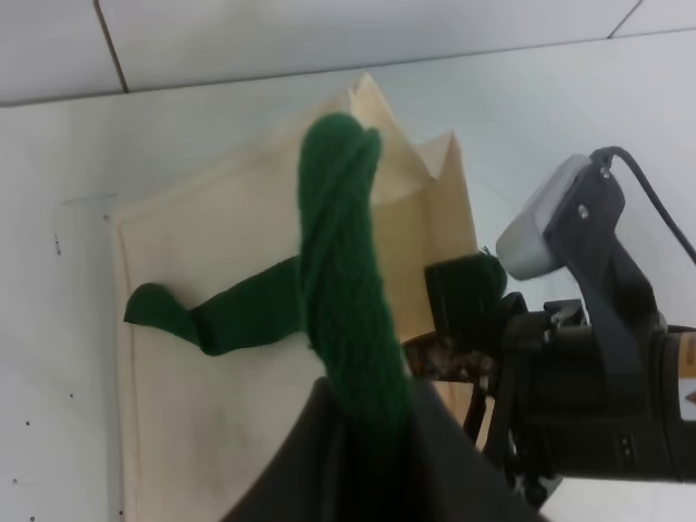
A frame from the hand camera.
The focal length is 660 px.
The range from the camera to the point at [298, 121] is 51.5 cm.
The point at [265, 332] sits 45.1 cm from the camera.
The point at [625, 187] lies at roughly 54.8 cm from the camera.
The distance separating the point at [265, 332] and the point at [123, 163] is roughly 16.7 cm.
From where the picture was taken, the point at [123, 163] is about 48.9 cm away.
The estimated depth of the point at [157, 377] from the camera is 45.8 cm.
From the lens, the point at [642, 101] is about 56.9 cm away.
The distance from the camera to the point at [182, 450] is 44.9 cm.
